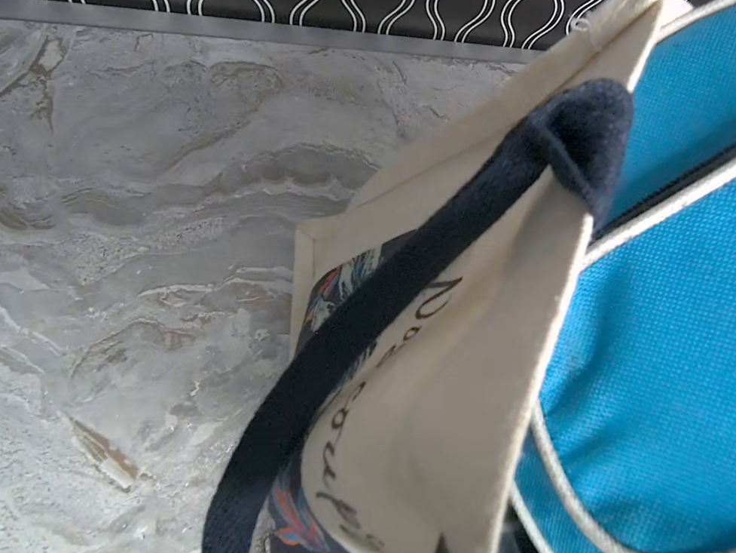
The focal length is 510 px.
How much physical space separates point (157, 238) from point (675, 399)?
1.125 feet

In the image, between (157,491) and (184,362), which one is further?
(184,362)

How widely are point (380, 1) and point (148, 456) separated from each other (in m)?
0.392

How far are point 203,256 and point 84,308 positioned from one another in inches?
2.79

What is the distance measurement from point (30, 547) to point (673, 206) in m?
0.347

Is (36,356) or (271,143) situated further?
(271,143)

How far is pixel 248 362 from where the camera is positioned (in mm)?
358

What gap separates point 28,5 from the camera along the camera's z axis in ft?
1.453

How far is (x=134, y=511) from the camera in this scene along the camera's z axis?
0.320m

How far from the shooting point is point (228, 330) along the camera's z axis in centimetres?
36.3

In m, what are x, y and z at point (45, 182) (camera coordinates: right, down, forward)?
(-0.199, -0.056, 0.382)

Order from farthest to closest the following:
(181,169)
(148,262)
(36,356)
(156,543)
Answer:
(181,169)
(148,262)
(36,356)
(156,543)

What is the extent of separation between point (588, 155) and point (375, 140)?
0.358 metres

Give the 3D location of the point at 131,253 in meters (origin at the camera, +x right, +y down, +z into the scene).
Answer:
(-0.146, -0.014, 0.373)

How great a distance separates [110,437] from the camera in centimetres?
33.2

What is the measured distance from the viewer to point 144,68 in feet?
1.397

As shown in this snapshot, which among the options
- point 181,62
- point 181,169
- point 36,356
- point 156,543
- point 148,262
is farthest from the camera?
point 181,62

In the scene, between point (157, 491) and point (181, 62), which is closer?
point (157, 491)

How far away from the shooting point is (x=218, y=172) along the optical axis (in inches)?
15.88

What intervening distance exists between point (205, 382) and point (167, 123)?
0.182 m

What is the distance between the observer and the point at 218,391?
0.348 meters

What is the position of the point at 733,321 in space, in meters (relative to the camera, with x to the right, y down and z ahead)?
(0.088, 0.010, 0.106)

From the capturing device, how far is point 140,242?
376 millimetres
